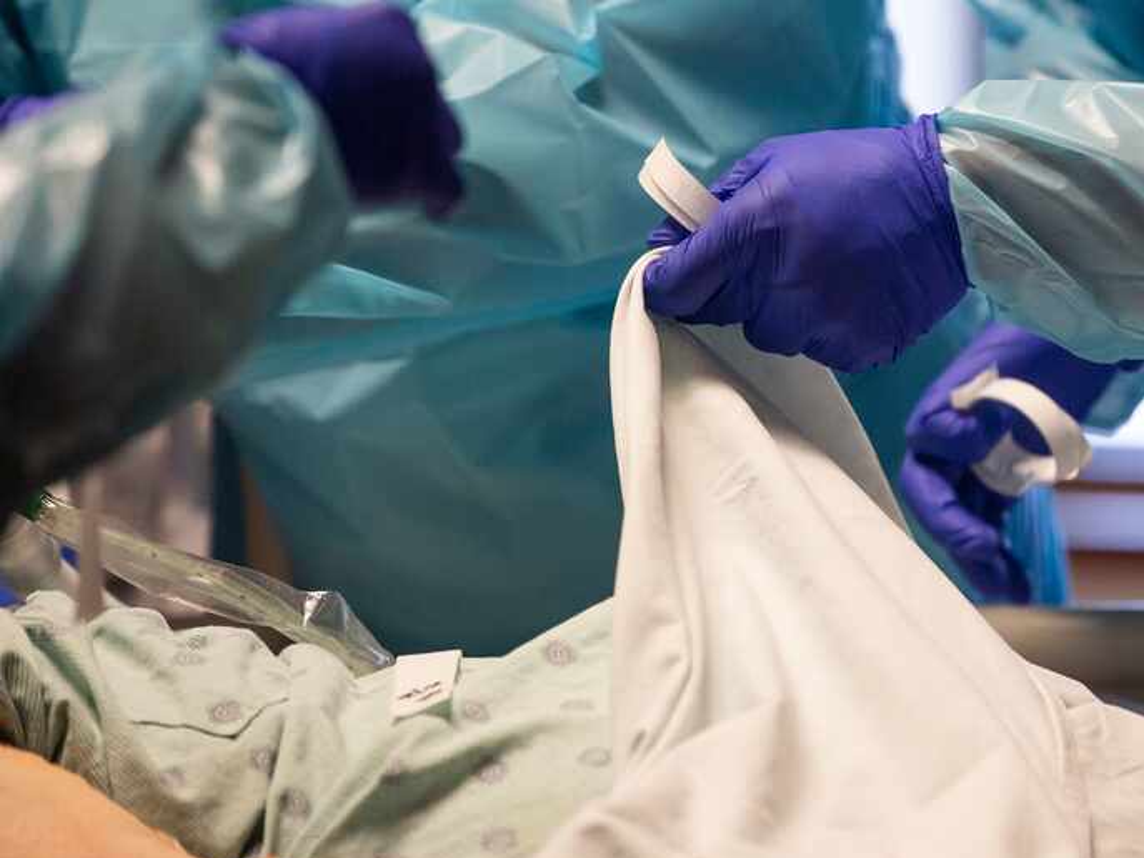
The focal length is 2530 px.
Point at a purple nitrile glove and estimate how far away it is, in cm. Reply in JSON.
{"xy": [823, 245], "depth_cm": 102.9}
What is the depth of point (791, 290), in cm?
102.3
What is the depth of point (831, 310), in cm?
103.9
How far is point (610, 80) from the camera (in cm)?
122.4
